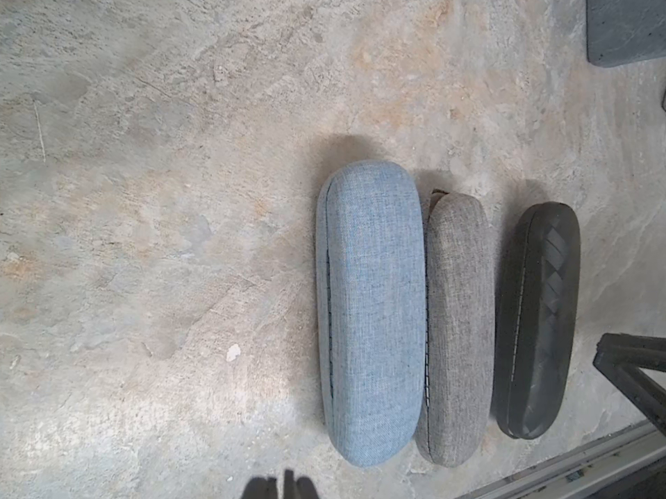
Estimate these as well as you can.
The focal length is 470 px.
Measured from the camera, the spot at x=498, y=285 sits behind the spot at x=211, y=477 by 10.2cm.
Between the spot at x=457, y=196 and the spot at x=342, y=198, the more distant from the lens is the spot at x=457, y=196.
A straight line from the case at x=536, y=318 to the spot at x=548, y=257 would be 3.8cm long.
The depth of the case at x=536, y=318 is 31.9cm.
